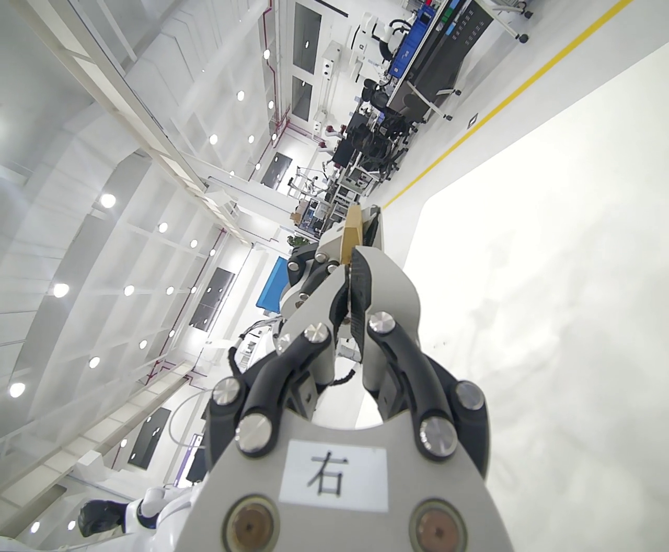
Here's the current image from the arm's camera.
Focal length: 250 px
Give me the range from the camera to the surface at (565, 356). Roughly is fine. approx. 21 cm
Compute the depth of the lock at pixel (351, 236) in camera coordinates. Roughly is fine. approx. 14 cm
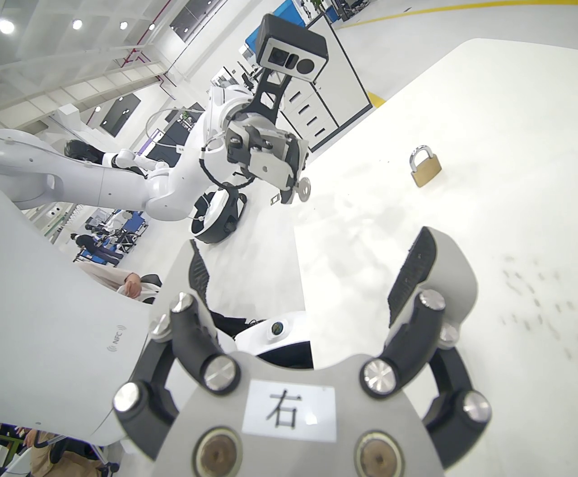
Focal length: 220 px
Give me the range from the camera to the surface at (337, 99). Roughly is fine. approx. 171 cm
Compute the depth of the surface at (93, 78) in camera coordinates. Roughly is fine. approx. 366 cm
